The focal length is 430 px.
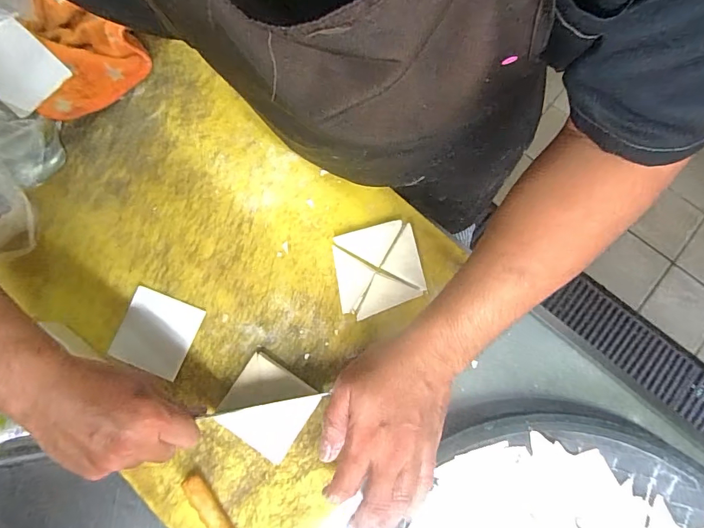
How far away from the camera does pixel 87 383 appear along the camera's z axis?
33.5 cm

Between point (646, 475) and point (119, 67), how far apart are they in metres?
0.701

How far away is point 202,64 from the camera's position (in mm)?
509

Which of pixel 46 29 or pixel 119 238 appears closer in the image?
pixel 119 238

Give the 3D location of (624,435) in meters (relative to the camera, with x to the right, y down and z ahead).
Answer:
(0.256, 0.162, 0.394)

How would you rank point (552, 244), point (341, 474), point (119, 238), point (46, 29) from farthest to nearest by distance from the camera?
1. point (46, 29)
2. point (119, 238)
3. point (341, 474)
4. point (552, 244)

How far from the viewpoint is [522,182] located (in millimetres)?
337

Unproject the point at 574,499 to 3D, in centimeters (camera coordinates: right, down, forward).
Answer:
(21.3, 22.5, 40.0)

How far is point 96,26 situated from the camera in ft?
1.579

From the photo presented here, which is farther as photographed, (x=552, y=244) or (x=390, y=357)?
(x=390, y=357)

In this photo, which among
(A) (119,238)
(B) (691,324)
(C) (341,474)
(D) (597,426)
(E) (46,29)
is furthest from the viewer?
(B) (691,324)

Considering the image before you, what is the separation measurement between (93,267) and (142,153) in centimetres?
13.7

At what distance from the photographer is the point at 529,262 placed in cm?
31.4

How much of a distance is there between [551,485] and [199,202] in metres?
0.461

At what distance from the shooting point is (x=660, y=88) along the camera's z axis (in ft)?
0.762

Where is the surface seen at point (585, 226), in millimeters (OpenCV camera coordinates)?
(165, -26, 297)

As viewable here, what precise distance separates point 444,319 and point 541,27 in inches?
8.03

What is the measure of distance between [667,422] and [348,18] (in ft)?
1.577

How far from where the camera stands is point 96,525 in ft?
1.383

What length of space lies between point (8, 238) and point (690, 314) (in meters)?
1.574

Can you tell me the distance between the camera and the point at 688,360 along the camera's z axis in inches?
47.65

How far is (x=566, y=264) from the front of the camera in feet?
1.019

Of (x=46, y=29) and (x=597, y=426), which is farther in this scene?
(x=46, y=29)
